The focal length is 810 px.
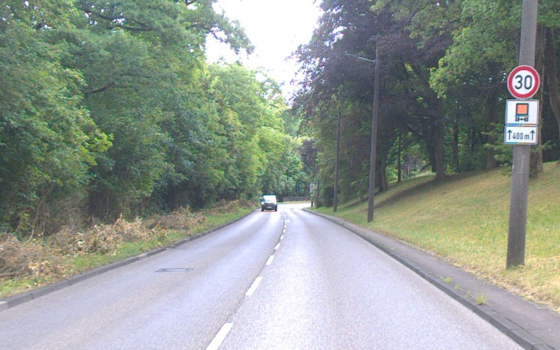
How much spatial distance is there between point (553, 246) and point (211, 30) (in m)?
28.7

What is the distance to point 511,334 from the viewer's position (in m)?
9.02

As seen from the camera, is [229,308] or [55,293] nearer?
[229,308]

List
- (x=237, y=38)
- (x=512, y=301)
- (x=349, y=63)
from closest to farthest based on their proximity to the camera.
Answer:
(x=512, y=301) → (x=237, y=38) → (x=349, y=63)

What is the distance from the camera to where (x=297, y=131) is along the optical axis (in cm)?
6090

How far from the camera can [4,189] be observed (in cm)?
2055

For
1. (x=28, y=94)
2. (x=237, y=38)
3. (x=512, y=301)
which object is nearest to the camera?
(x=512, y=301)

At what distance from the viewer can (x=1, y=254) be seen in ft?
46.8

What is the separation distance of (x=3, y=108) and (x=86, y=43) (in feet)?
35.9

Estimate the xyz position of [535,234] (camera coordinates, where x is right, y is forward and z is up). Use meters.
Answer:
(6.33, 19.62, -1.39)

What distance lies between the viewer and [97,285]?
1475 cm

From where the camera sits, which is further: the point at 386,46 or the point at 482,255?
the point at 386,46

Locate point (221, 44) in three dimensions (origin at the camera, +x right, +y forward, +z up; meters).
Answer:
(-3.03, 42.70, 6.46)

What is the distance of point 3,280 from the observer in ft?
43.1

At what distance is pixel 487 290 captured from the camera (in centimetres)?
1253

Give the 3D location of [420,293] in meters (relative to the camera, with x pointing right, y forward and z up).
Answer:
(2.32, 13.25, -1.87)

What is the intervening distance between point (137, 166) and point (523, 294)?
71.3ft

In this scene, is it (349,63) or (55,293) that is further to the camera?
(349,63)

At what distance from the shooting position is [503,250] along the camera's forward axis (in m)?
17.9

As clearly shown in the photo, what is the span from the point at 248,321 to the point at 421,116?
5055 cm

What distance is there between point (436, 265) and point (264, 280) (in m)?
4.19

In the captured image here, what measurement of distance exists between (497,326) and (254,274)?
25.7 ft

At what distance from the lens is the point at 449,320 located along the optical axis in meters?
10.2
